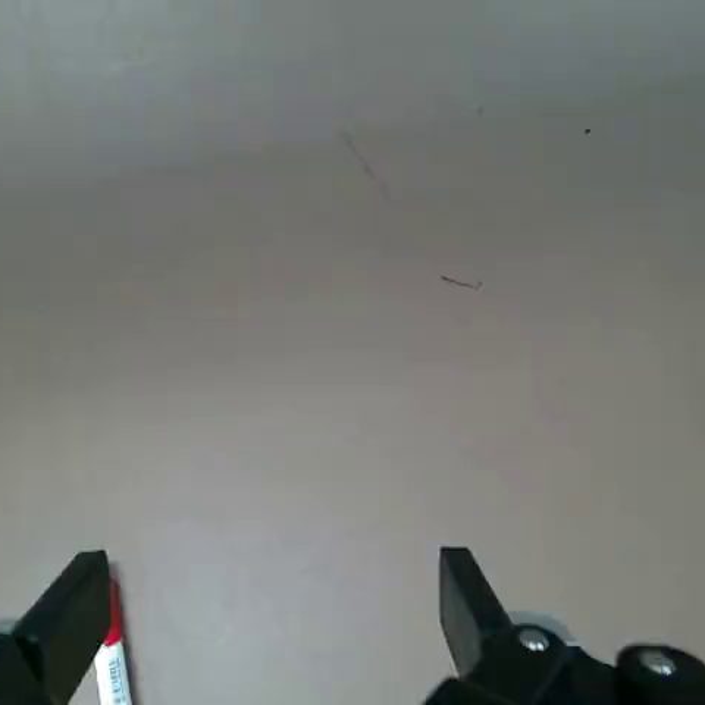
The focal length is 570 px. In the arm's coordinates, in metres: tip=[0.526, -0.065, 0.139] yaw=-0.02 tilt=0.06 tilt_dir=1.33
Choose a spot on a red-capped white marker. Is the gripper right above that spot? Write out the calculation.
Red-capped white marker: at (113, 654)
Spot straight below the gripper: (291, 446)
Gap right in the image ~ -0.092 m
Gap up in the image ~ -0.106 m
Image right, in the arm's axes = (cos(yaw), sin(yaw)) = (cos(-0.02), sin(-0.02)) = (1.000, -0.020)
Image up, in the arm's axes = (-sin(yaw), cos(yaw)) = (0.020, 1.000)
Move = gap right * image right + gap up * image up = -0.092 * (1.000, -0.020) + (-0.106) * (0.020, 1.000) = (-0.094, -0.104) m
Target = tip + move = (0.526, -0.065) + (-0.094, -0.104) = (0.432, -0.169) m
Distance to move = sqrt((-0.094)**2 + (-0.104)**2) = 0.140 m
Lined up (within 0.02 m)? 0.140 >= 0.02, so no
